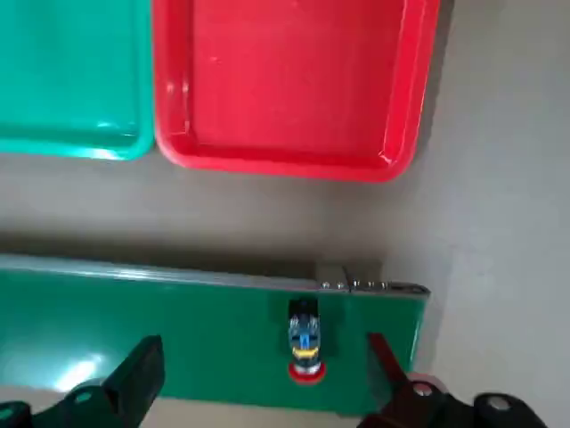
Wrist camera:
offset from gripper axis to the red tray at column 305, row 88	28 millimetres right; 162 millimetres up.
the red tray at column 305, row 88 forward distance from tips along the approach axis	224 millimetres.
camera range to the green tray at column 74, row 316	369 millimetres.
the green tray at column 74, row 316 side relative to gripper (left/right)	Left.
